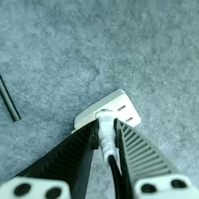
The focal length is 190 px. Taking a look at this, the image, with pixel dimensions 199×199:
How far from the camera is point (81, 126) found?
6.01 inches

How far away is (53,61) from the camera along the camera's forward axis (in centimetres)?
14.6

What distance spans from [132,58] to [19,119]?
0.340 ft

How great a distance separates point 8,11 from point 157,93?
13.2 centimetres

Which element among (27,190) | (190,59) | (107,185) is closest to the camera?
(27,190)

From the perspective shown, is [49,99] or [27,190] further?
[49,99]

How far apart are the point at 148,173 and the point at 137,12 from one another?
0.388 ft

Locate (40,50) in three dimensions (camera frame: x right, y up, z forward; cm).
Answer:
(-4.4, 3.6, 14.2)

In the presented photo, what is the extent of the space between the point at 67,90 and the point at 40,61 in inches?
1.17

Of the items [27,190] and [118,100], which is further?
[118,100]

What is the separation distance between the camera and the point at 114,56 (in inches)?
5.96

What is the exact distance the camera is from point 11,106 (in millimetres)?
150

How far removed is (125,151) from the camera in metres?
0.098

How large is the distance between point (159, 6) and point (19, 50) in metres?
0.112

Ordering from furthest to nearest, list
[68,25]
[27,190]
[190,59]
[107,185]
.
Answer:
[107,185] > [190,59] > [68,25] > [27,190]

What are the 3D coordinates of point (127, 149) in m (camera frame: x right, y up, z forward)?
(0.015, -0.027, 0.099)

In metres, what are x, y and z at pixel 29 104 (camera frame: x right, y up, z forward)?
(-0.055, -0.004, 0.153)

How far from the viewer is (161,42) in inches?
6.06

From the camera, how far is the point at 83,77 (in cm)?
15.3

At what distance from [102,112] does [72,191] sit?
0.240 feet

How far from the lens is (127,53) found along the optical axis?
0.152m

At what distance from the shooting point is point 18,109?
153 millimetres

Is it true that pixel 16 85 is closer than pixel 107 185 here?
Yes
